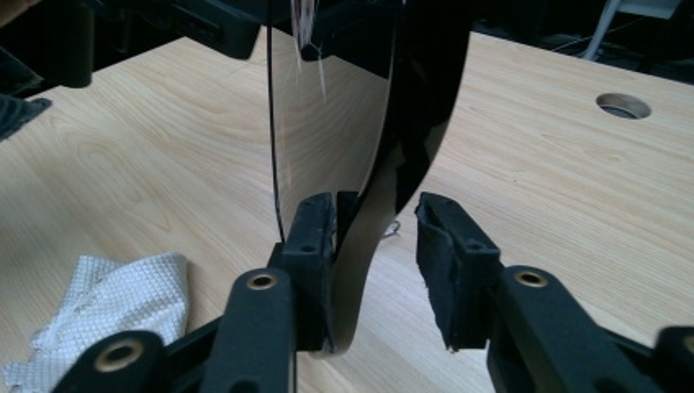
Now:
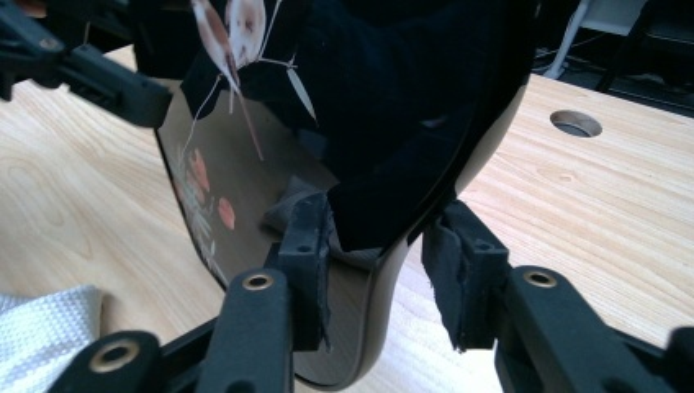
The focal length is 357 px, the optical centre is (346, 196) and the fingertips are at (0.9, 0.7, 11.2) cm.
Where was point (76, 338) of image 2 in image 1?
[171, 295]
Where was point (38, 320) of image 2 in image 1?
[138, 279]
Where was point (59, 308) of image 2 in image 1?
[155, 270]
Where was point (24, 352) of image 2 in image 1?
[131, 305]
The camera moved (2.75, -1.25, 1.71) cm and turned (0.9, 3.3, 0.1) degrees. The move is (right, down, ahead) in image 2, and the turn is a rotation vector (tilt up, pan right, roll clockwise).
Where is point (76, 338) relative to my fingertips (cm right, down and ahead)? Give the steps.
In image 1: (171, 295)
Lens distortion: small
With the camera's turn undone = (171, 295) rotated by (-0.9, -3.3, -0.1) degrees = (144, 305)
Shift in x = 144 - 76 = 68 px
Pixels from centre = 144 - 346 = -202 px
Depth = (focal length × move right - pixels from centre × move ahead) / shift = (357 × 2.75 - (-202) × 1.71) / 68 = (981.75 - (-345.42)) / 68 = 1327.17 / 68 = 19.5 cm
Right of the camera ≈ -14.9 cm
Down from the camera ≈ 7.9 cm
From the fingertips = (right, down, depth) - fingertips = (-14.9, 7.9, 19.5) - (0.9, 0.7, 11.2) = (-15.8, 7.2, 8.3) cm
If I closed now, would that point be between the fingertips? no
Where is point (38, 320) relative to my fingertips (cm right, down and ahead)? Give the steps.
In image 1: (138, 279)
Lens distortion: small
With the camera's turn undone = (138, 279) rotated by (-0.9, -3.3, -0.1) degrees = (109, 288)
Shift in x = 109 - 38 = 71 px
Pixels from centre = 109 - 346 = -237 px
Depth = (focal length × move right - pixels from centre × move ahead) / shift = (357 × 2.75 - (-237) × 1.71) / 71 = (981.75 - (-405.27)) / 71 = 1387.02 / 71 = 19.5 cm
Right of the camera ≈ -17.0 cm
Down from the camera ≈ 6.9 cm
From the fingertips = (right, down, depth) - fingertips = (-17.0, 6.9, 19.5) - (0.9, 0.7, 11.2) = (-17.9, 6.2, 8.3) cm
If I closed now, would that point be between the fingertips? no
